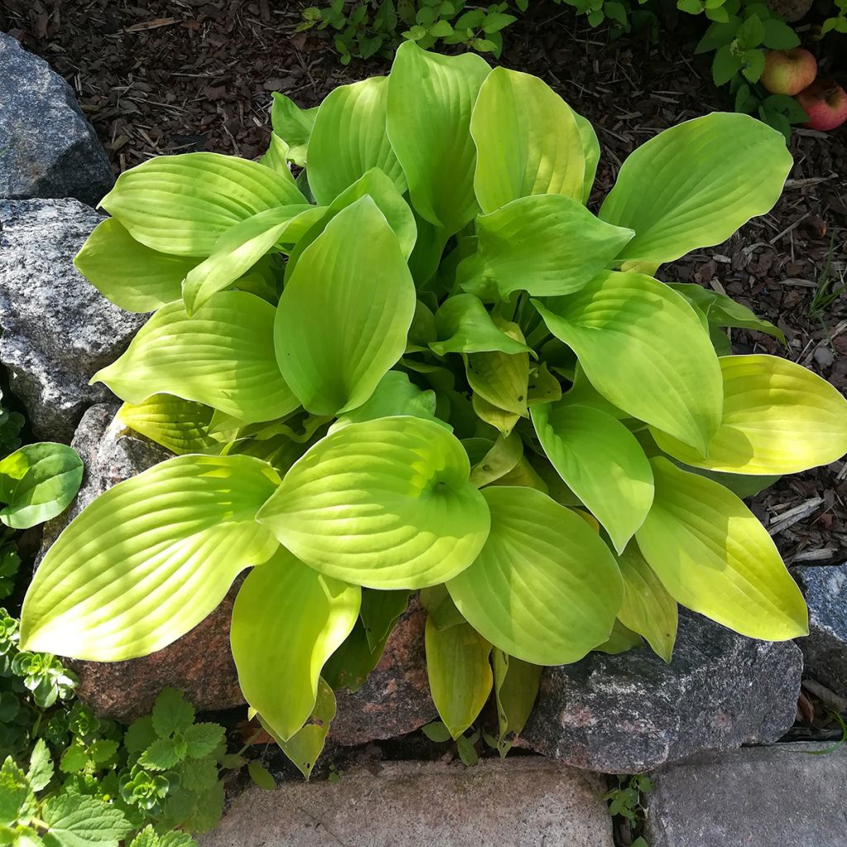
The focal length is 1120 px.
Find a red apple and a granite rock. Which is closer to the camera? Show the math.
Red apple: pixel (788, 70), depth ≈ 138.9 cm
Granite rock: pixel (666, 701), depth ≈ 109.0 cm
Compare the depths: 109.0 < 138.9
Closer to the camera: granite rock
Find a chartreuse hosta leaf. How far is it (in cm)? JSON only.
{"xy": [150, 557], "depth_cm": 92.1}
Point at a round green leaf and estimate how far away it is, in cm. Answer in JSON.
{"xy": [381, 504], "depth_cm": 87.6}
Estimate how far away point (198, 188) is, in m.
1.046
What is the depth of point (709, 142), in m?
1.032
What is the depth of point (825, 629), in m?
1.245
